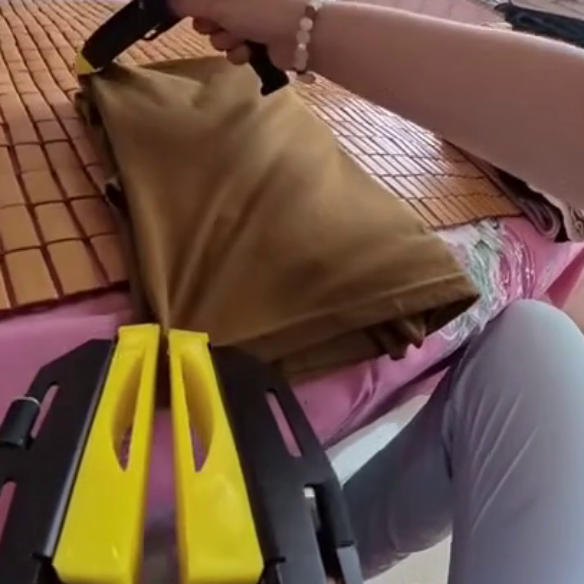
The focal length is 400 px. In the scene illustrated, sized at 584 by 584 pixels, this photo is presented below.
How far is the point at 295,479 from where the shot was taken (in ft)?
0.252

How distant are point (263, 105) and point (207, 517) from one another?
0.398m

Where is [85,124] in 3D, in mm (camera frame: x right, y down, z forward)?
(-183, -163, 327)

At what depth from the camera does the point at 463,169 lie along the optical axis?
664mm

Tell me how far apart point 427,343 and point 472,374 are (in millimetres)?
151

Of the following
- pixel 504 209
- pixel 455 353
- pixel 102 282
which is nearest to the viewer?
pixel 102 282

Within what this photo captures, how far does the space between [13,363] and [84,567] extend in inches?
5.74

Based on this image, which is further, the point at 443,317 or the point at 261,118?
the point at 261,118

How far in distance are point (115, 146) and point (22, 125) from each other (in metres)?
0.108

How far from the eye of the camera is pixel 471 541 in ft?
1.186

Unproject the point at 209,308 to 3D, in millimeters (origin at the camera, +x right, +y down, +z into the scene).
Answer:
(-46, 9, 222)

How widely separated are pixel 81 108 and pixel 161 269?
0.819ft

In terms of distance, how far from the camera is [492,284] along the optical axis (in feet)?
1.532

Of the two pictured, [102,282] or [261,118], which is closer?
[102,282]

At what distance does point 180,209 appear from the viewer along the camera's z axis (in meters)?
0.260

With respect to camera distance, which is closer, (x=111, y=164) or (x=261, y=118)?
(x=111, y=164)

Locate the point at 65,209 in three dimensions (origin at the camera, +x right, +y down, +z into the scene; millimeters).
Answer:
(-148, -59, 239)

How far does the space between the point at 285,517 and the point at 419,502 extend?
0.535m

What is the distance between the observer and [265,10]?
0.270 metres

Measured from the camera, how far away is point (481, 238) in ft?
1.641

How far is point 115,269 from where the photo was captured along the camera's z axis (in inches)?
8.69

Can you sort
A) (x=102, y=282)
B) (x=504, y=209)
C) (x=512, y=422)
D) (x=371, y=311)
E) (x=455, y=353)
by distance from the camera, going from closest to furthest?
(x=102, y=282) → (x=371, y=311) → (x=512, y=422) → (x=455, y=353) → (x=504, y=209)

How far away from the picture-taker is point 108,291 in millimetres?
213
